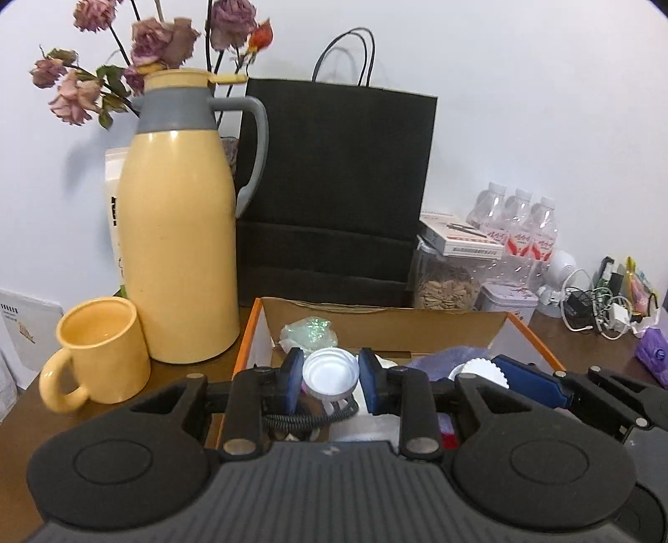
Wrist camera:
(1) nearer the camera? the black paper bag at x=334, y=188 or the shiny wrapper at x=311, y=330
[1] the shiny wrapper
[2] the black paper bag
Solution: [1]
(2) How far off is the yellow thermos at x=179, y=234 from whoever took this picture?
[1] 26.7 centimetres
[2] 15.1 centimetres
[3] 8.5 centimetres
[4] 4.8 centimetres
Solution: [1]
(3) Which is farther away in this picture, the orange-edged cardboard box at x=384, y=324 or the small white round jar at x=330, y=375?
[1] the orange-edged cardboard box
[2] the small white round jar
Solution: [1]
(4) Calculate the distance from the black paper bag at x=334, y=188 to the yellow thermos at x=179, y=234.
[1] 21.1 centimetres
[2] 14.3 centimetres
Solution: [1]
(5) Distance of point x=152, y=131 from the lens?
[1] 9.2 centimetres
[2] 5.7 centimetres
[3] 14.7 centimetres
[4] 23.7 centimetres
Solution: [4]
